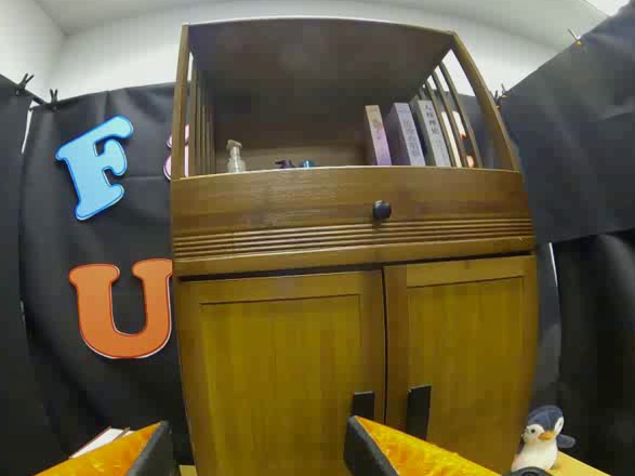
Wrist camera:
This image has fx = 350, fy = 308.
Looking at this photo, what's the depth of point [53, 209]?
[a] 64.0 inches
[b] 6.7 inches
[c] 14.3 inches
[d] 30.2 inches
[d] 30.2 inches
how far past point [455, 145] is point [51, 179], depth-wise
[a] 4.1 inches
[b] 2.4 inches
[a] 4.1 inches
Say the depth of the shoe cabinet at [349, 312].
[a] 9.9 inches
[b] 16.7 inches
[b] 16.7 inches
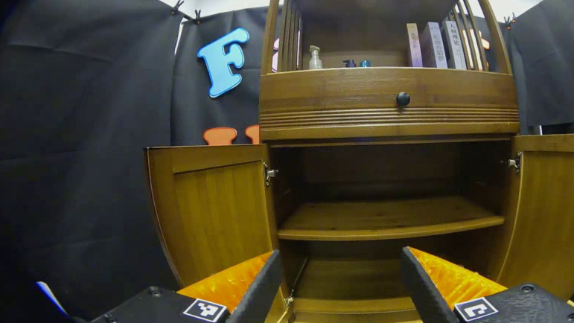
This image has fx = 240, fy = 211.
Looking at this photo, what's the depth of the inner shelf at [391, 220]?
[a] 11.5 inches
[b] 19.3 inches
[c] 6.9 inches
[b] 19.3 inches
how far past point [231, 182] is the small bottle at [316, 57], depth-wise
[a] 9.8 inches
[b] 13.9 inches
[b] 13.9 inches
Say the depth of the wooden shoe cabinet at [387, 101].
[a] 15.0 inches
[b] 29.2 inches
[c] 110.5 inches
[d] 56.8 inches
[a] 15.0 inches
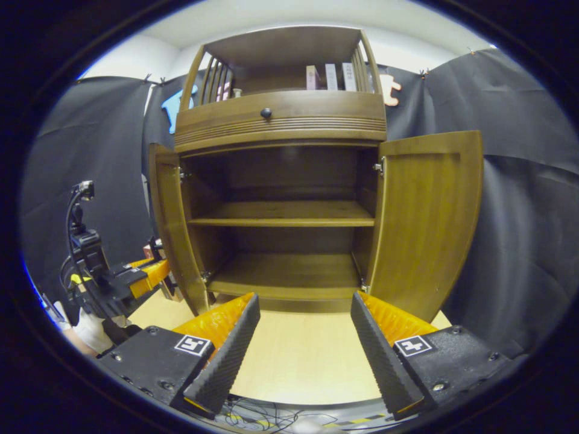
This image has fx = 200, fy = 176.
Looking at this photo, what's the depth of point [301, 323]?
[a] 6.7 inches
[b] 21.4 inches
[c] 3.7 inches
[d] 12.0 inches
[b] 21.4 inches
Say the depth of the floor at [304, 355].
[a] 7.5 inches
[b] 3.6 inches
[c] 15.8 inches
[c] 15.8 inches
